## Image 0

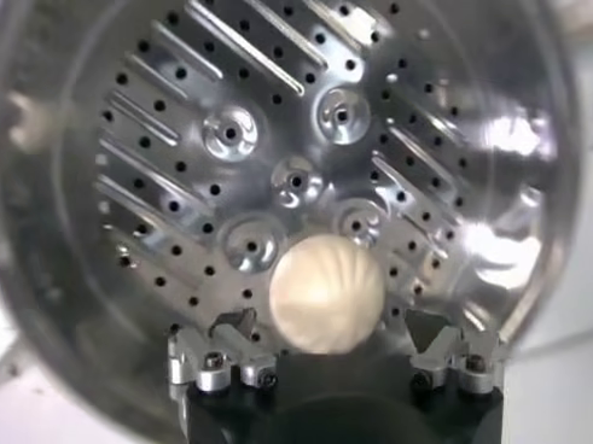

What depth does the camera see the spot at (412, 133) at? 28.4 cm.
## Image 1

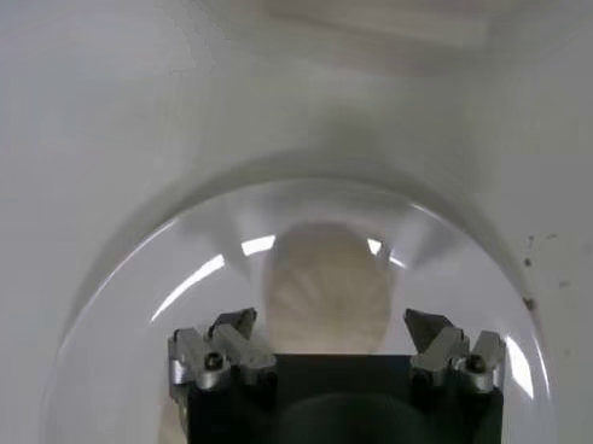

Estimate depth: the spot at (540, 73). 26.8 cm.
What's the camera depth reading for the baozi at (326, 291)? 25.3 cm.
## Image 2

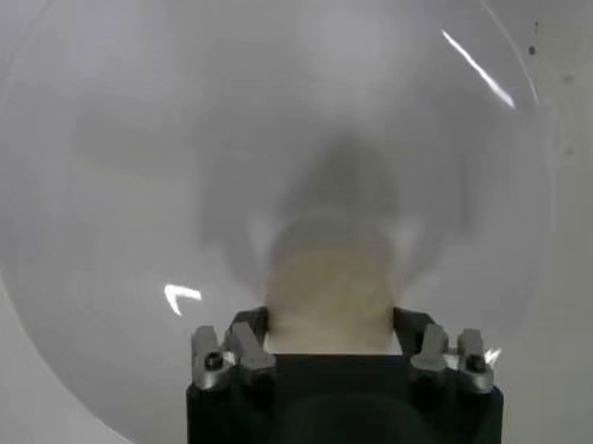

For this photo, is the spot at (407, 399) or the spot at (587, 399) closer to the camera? The spot at (407, 399).
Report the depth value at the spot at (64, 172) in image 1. 25.2 cm.
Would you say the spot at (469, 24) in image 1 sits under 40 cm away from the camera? Yes.
